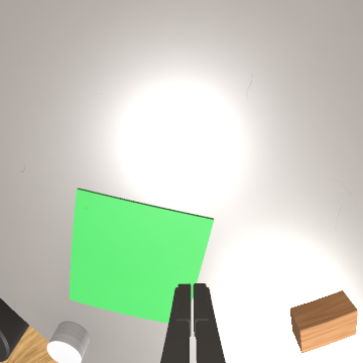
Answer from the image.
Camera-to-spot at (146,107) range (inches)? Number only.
8.1

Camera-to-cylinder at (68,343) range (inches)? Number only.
8.9

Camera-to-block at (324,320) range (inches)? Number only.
8.3

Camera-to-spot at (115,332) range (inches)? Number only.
10.0

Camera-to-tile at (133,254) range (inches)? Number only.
9.0

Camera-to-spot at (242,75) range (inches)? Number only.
7.8

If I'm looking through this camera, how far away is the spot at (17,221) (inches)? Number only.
9.1

